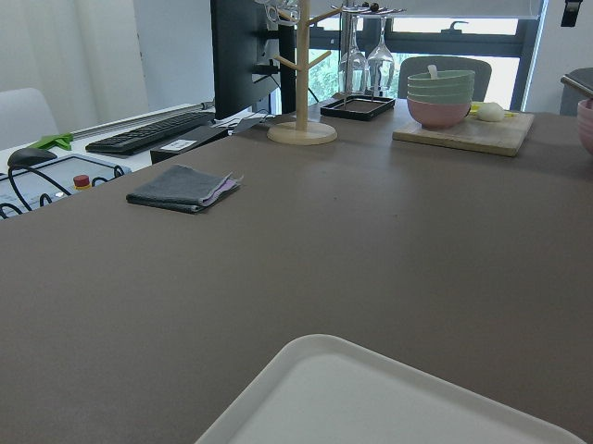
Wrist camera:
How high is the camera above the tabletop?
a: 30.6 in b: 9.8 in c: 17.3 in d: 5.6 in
b

